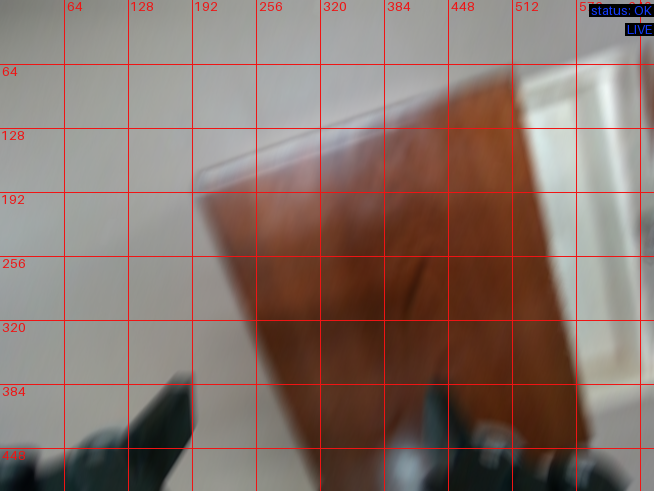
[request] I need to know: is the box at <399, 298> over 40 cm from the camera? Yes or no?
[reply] No
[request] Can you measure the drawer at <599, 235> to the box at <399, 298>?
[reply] 24.6 cm
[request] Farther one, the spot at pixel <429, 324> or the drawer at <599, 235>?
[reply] The drawer at <599, 235>
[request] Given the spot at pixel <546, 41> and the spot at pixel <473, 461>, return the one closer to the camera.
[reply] The spot at pixel <473, 461>
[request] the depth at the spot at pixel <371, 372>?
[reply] 34.1 cm
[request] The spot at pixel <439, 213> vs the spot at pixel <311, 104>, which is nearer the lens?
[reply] The spot at pixel <439, 213>
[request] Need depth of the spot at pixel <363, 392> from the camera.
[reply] 34.5 cm
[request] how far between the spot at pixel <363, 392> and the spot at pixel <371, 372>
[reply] 2.1 cm
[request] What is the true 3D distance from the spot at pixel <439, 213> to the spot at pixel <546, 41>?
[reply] 33.4 cm
